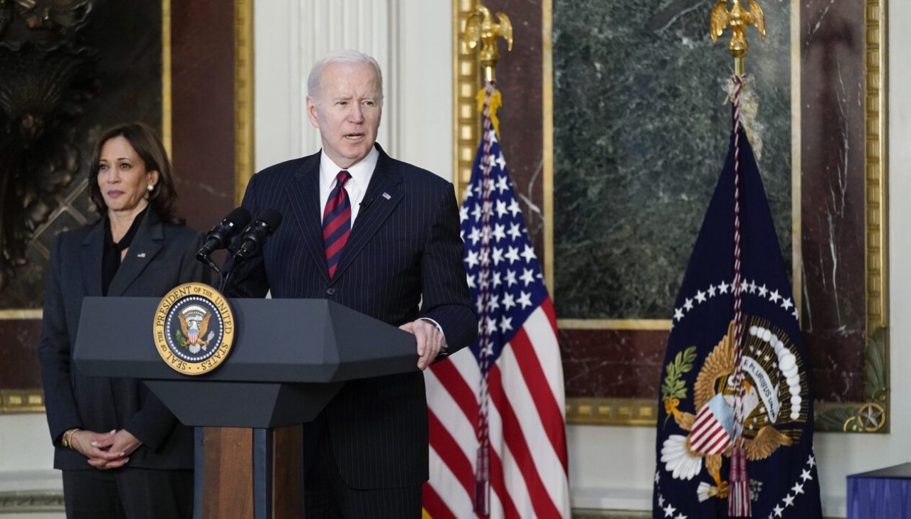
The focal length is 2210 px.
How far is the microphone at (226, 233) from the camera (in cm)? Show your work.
Edge pixels: (244, 208), (200, 261)
Real size across the view ≈ 13.4 cm
Size in pixels = √((244 − 200)² + (261 − 208)²) = 69 px
Distance from the camera = focal length × real size / size in pixels = 2210 × 13.4 / 69 = 429.2 cm
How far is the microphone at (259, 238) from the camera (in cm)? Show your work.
Edge pixels: (276, 209), (236, 262)
Real size across the view ≈ 13.0 cm
Size in pixels = √((276 − 236)² + (262 − 209)²) = 66 px
Distance from the camera = focal length × real size / size in pixels = 2210 × 13.0 / 66 = 435.3 cm
